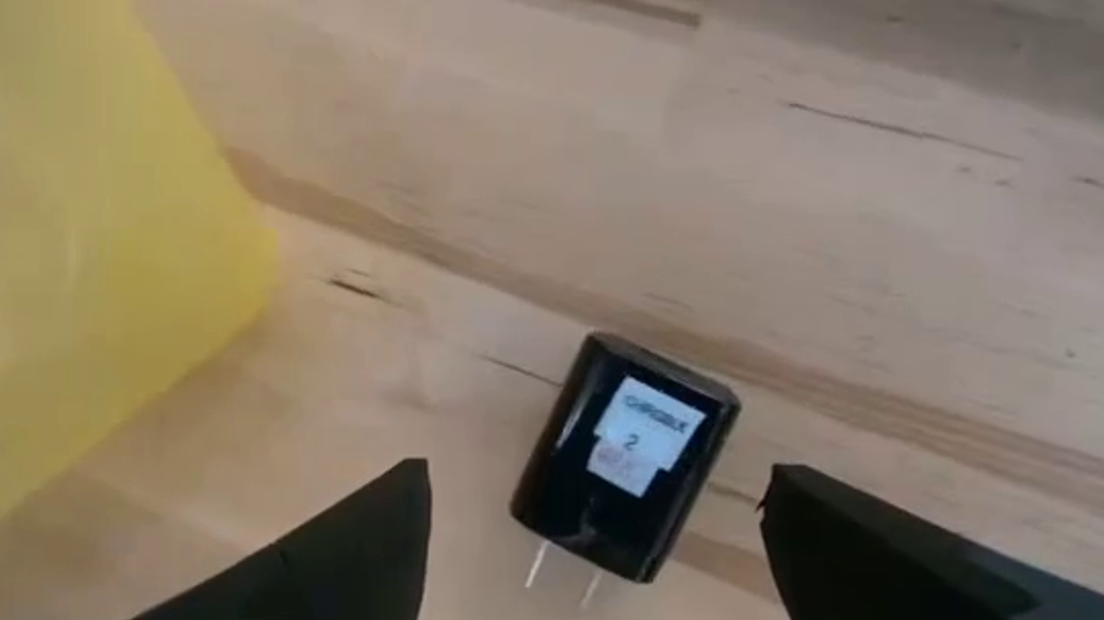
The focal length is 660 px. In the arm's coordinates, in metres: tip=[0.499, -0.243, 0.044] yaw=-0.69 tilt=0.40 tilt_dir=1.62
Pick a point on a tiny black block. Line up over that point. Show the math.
Tiny black block: at (623, 459)
Spot straight below the gripper: (620, 464)
Error right in the picture ≈ 0.000 m
Error up in the picture ≈ 0.001 m
Picture right, in the arm's axes = (cos(yaw), sin(yaw)) = (cos(-0.69), sin(-0.69)) = (0.771, -0.637)
Picture up, in the arm's axes = (-sin(yaw), cos(yaw)) = (0.637, 0.771)
Move = error right × picture right + error up × picture up = 0.000 × (0.771, -0.637) + 0.001 × (0.637, 0.771) = (0.001, 0.001) m
New position = tip + move = (0.499, -0.243) + (0.001, 0.001) = (0.500, -0.242) m
Length of the move = √(0.001² + 0.001²) = 0.001 m
Lined up before moving (within 0.02 m)? 0.001 < 0.02, so yes
